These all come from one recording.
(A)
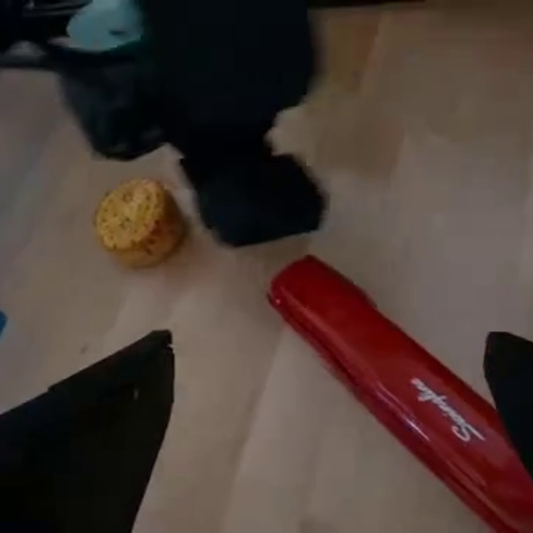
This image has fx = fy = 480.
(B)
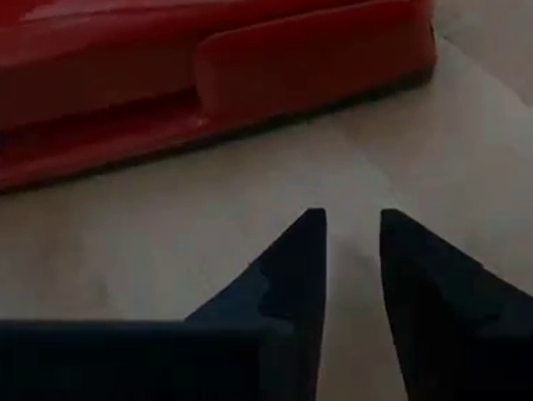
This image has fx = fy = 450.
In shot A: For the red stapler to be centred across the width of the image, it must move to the left.
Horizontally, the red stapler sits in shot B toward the left.
